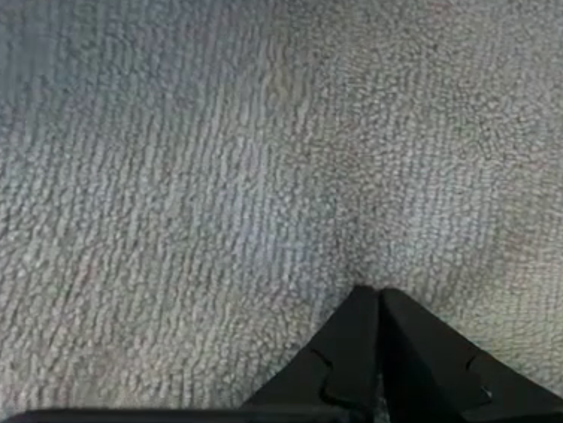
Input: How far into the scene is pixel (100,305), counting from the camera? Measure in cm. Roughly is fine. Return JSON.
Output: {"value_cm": 10}
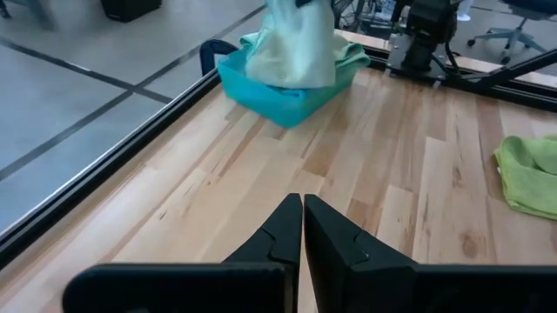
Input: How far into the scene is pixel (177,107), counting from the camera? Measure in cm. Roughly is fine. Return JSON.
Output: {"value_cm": 50}
